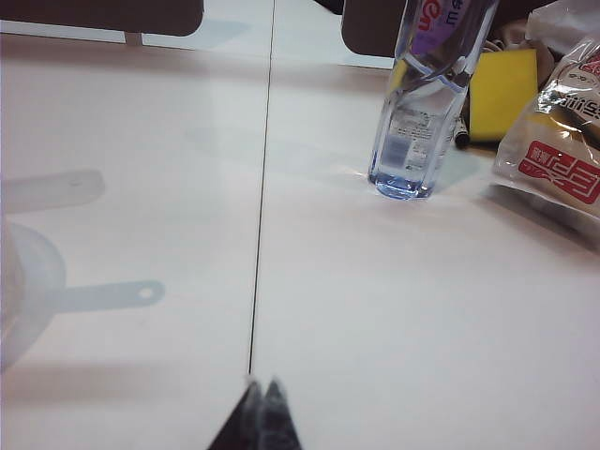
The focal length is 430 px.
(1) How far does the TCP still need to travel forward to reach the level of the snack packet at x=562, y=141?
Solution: 10.7 inches
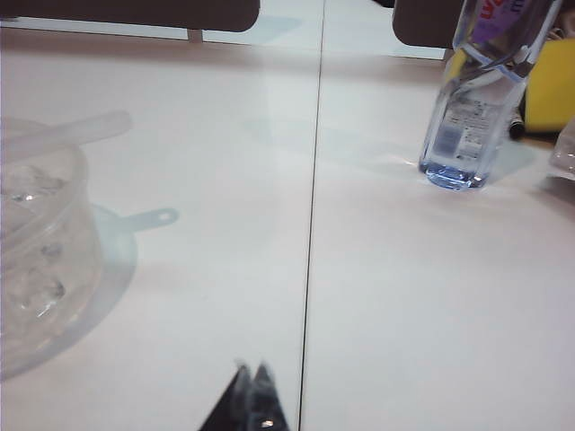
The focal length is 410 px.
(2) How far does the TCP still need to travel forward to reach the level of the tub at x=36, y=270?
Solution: 3.9 inches
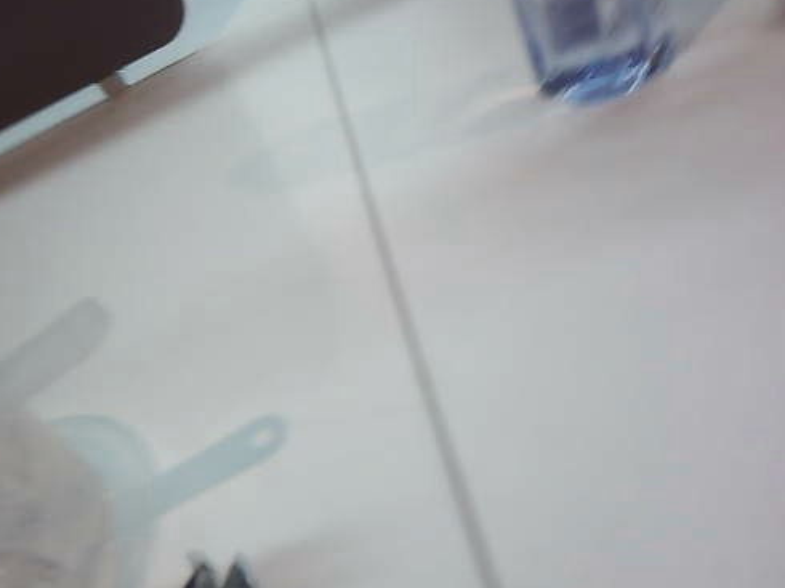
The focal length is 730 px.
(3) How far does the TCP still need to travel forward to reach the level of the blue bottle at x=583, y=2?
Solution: 10.9 inches
